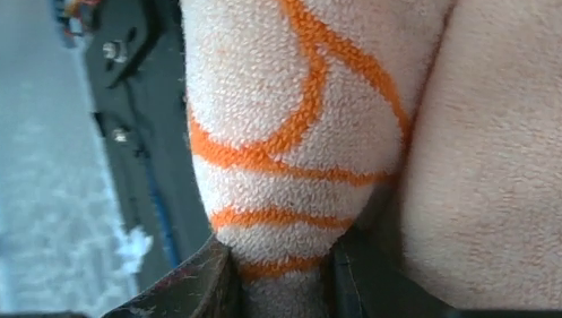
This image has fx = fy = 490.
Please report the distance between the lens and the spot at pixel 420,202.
It's 11.3 cm away.
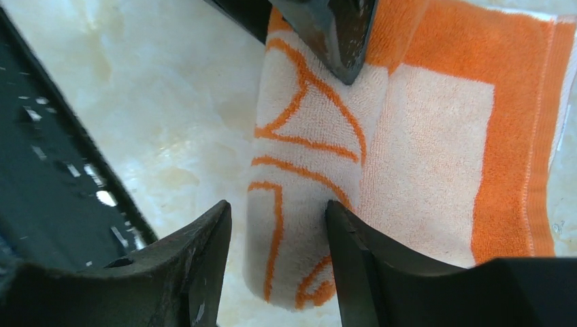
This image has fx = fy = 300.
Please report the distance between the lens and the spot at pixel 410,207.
It's 19.1 cm away.
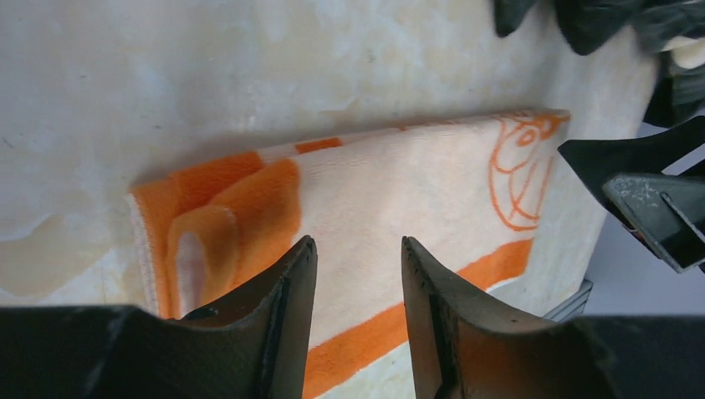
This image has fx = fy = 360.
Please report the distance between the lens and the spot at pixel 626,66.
It's 46.5 cm away.
